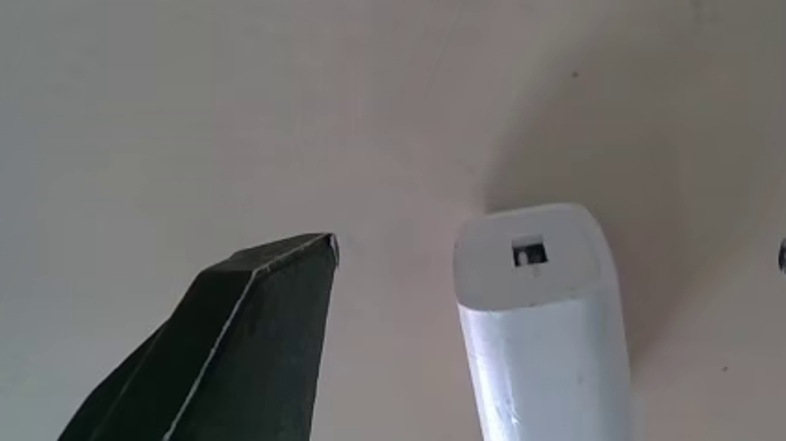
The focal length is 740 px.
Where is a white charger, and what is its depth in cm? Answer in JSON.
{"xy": [549, 384], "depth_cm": 11.4}
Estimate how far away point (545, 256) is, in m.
0.122
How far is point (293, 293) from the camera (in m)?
0.087
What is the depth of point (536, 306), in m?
0.112
